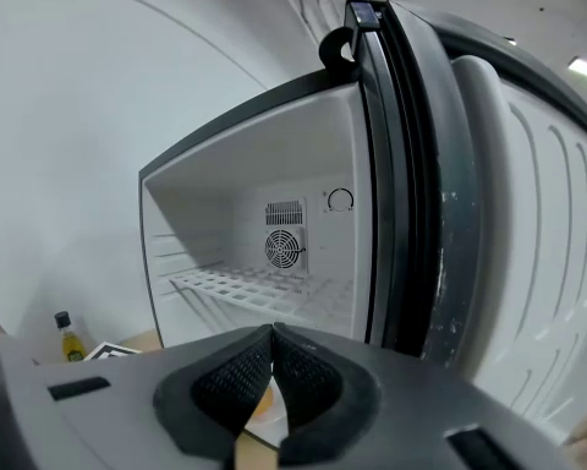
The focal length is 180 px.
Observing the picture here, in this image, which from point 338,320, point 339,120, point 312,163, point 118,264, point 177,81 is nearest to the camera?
point 339,120

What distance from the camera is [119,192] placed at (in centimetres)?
42.1

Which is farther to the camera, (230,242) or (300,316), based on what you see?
(230,242)

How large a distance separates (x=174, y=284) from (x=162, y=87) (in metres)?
0.744

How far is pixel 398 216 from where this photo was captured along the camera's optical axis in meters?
0.066

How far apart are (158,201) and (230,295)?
22.9 cm

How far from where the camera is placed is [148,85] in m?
0.440

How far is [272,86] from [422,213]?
1632 mm

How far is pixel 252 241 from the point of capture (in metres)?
0.408

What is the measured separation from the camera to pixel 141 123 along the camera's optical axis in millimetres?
451

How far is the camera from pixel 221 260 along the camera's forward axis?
1.414 feet

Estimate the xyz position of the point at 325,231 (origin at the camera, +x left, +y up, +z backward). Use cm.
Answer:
(-5.8, 0.5, -32.6)

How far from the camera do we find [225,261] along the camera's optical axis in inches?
17.23

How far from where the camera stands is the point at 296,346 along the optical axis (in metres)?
0.085

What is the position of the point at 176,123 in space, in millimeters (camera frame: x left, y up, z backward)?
(457, 448, -578)

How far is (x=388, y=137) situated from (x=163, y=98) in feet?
2.779

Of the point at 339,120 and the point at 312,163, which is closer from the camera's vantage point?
the point at 339,120
